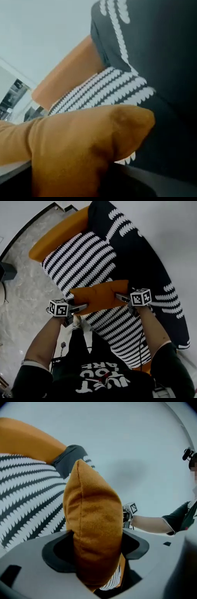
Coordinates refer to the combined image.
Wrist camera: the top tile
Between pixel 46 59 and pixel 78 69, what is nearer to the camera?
pixel 78 69

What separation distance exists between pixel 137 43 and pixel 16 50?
132.3 cm

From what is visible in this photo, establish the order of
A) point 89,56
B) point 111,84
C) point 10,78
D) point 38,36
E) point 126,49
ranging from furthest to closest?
point 10,78
point 38,36
point 89,56
point 111,84
point 126,49

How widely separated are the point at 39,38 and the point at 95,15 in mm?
975

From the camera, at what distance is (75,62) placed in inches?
21.03

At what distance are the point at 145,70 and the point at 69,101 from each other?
375mm

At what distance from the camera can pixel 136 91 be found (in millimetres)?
361

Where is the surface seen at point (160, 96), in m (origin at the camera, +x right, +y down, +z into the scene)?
(0.180, -0.009, 0.304)

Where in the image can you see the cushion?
(70, 159)

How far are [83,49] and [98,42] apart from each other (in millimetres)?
80

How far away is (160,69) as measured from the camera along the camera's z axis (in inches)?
10.47

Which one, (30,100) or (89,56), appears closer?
(89,56)

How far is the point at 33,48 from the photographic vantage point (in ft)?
3.466

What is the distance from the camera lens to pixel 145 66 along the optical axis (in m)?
0.316

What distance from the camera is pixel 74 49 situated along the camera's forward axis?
53.4cm

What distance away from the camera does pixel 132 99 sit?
0.349m

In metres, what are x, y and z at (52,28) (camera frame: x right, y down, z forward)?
(-0.468, -0.811, 1.023)

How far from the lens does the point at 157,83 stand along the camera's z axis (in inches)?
11.88
